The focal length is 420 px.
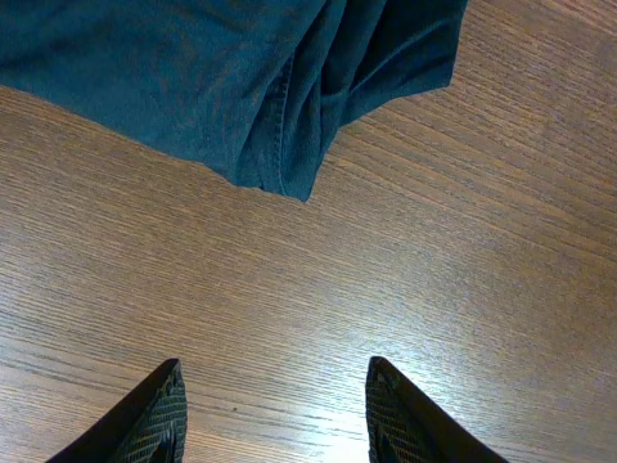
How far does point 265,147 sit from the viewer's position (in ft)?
0.559

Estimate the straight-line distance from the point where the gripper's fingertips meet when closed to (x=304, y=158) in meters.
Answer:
0.102

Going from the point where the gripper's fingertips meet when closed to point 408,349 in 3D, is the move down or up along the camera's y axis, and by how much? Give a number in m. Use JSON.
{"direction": "down", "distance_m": 0.036}

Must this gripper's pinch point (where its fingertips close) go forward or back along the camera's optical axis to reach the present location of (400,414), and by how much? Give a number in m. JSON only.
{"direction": "back", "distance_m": 0.024}

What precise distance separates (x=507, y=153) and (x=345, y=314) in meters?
0.120

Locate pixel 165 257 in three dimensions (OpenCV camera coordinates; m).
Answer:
(-0.074, 0.014, 0.211)

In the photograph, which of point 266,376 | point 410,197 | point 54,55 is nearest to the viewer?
point 54,55

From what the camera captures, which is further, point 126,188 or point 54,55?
point 126,188

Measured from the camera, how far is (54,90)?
0.148 meters

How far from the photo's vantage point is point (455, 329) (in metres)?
0.251

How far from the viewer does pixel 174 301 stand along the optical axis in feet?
0.722

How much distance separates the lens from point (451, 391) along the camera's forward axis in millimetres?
267

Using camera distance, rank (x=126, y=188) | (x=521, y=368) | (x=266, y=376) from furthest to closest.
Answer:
(x=521, y=368) → (x=266, y=376) → (x=126, y=188)

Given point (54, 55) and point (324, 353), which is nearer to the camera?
point (54, 55)

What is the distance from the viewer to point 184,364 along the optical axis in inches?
9.19

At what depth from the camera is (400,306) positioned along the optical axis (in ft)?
0.790

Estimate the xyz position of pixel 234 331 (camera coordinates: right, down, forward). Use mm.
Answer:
(-42, 56, 231)

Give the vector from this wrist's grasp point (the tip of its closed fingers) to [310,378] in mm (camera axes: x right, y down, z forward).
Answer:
(8, 54, 154)

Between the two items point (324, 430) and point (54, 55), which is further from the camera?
point (324, 430)

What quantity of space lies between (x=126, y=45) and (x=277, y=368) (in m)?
0.183

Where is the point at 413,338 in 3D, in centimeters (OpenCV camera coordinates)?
(6.1, 6.3, 24.9)

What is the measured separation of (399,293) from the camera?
0.238 metres

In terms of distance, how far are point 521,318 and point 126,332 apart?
22.8 centimetres

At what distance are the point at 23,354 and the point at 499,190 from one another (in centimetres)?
27.2

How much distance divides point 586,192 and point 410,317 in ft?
0.379

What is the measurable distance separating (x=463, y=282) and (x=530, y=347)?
0.225 ft

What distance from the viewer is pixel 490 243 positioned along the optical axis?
236 mm
